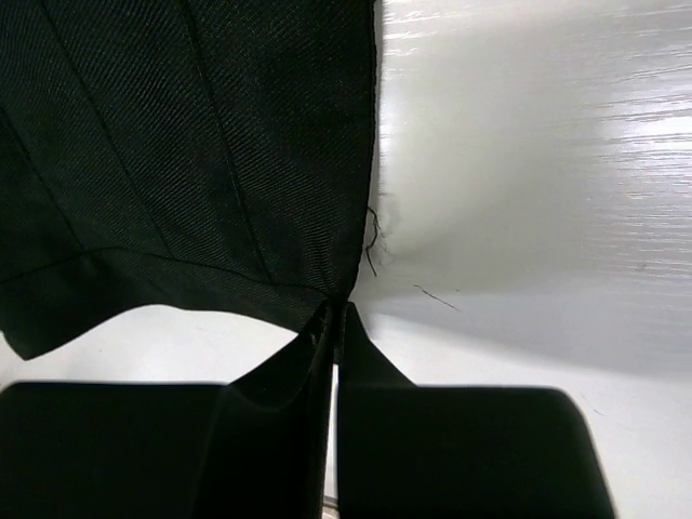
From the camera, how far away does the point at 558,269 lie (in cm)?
11.7

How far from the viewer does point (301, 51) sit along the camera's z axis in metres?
0.095

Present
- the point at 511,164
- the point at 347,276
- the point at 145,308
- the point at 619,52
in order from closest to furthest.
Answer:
the point at 619,52, the point at 511,164, the point at 347,276, the point at 145,308

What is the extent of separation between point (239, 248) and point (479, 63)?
0.097 metres

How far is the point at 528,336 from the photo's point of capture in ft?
0.455

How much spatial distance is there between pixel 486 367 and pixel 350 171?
92 mm

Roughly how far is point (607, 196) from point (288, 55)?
81 mm

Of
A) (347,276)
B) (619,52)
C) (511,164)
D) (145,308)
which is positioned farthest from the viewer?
(145,308)

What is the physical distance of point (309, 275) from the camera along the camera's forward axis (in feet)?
0.476

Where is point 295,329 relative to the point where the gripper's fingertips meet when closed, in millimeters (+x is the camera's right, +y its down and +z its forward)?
(-18, 10, 23)

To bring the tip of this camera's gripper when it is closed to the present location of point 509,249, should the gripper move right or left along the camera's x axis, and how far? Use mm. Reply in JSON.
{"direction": "right", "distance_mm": 48}

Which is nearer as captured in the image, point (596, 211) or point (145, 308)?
point (596, 211)

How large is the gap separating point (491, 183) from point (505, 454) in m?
0.085

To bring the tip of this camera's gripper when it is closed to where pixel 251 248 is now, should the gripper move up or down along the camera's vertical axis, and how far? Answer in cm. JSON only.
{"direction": "up", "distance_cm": 2.2}

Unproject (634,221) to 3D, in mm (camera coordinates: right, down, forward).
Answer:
(66, -8, 100)

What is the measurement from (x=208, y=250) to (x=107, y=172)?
42mm

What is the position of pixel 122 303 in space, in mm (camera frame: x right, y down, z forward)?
(-116, 23, 211)

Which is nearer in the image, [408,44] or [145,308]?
[408,44]

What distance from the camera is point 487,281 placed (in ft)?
0.420

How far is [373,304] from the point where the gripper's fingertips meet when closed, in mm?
13

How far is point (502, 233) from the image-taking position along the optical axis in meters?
0.114

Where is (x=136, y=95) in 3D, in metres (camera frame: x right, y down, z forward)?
(-0.062, -0.045, 0.119)

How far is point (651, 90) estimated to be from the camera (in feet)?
0.267

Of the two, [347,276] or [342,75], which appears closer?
[342,75]

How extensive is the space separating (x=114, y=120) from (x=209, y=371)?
5.98 inches

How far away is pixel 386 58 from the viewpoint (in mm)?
93

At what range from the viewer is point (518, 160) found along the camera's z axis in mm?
99
